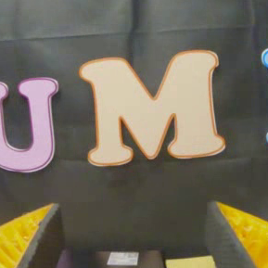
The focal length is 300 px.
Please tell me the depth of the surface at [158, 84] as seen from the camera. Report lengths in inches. 30.7 inches
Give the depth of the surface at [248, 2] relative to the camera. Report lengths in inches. 29.4 inches
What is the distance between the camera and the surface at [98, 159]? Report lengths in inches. 32.0 inches
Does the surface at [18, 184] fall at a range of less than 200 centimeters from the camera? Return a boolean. true
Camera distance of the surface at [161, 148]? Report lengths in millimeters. 802 millimeters
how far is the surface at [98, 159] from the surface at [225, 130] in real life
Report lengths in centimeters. 34.9 centimeters
